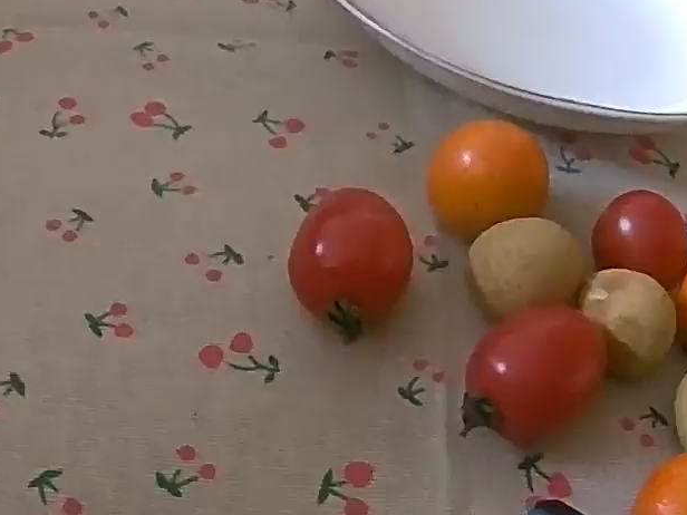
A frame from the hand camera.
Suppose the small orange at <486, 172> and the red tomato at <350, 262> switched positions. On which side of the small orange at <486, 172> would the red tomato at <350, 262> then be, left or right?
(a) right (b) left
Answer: a
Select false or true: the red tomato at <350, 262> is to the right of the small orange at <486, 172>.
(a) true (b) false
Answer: b
